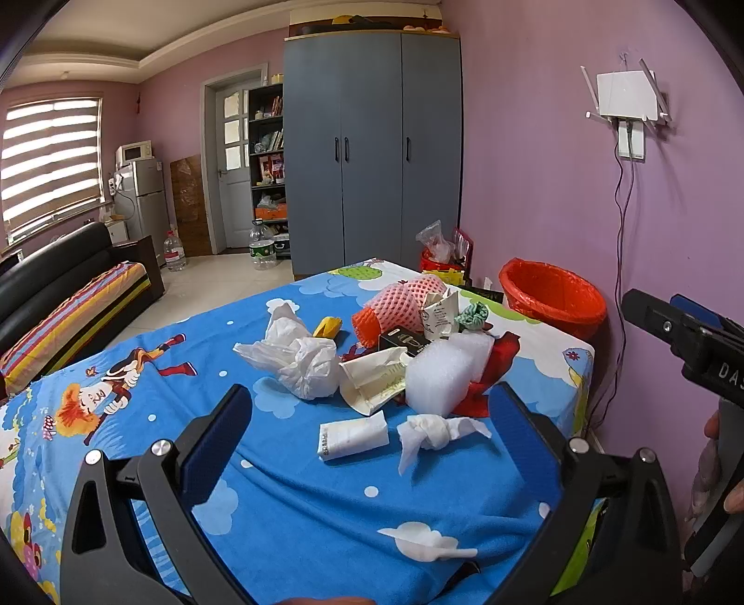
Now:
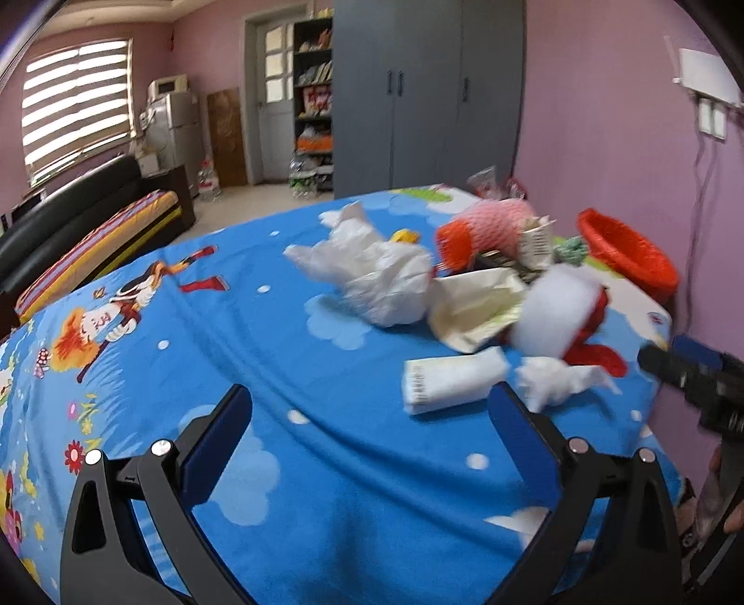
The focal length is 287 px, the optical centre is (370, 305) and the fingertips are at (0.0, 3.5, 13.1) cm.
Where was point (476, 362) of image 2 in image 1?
[366, 423]
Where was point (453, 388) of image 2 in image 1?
[347, 443]
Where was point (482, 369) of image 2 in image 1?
[369, 428]
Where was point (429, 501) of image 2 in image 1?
[337, 518]
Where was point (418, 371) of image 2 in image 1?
[325, 431]
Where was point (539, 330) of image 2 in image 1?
[422, 394]
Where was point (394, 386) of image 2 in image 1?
[313, 442]
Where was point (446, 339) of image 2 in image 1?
[355, 405]
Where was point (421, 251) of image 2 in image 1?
[326, 344]
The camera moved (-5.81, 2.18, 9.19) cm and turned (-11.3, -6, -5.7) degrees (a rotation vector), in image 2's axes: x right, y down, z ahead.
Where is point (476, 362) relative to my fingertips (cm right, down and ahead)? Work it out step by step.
Match in image 1: (366, 423)
Lens distortion: too large to triangulate
Depth by eye ≈ 18.6 cm
Right of the camera ≈ 7.3 cm
Down from the camera ≈ 3.9 cm
Offset = (right, down, depth) − fingertips = (7.3, 3.9, 18.6) − (0.0, 3.5, 13.1) = (7.3, 0.4, 5.5) cm
If I closed now, would that point be between the fingertips? no
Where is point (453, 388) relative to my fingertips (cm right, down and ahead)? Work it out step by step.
Match in image 1: (347, 443)
Lens distortion: too large to triangulate
Depth by eye ≈ 17.7 cm
Right of the camera ≈ 5.4 cm
Down from the camera ≈ 5.4 cm
Offset = (right, down, depth) − fingertips = (5.4, 5.4, 17.7) − (0.0, 3.5, 13.1) = (5.4, 1.9, 4.6) cm
If I closed now, would that point be between the fingertips? no
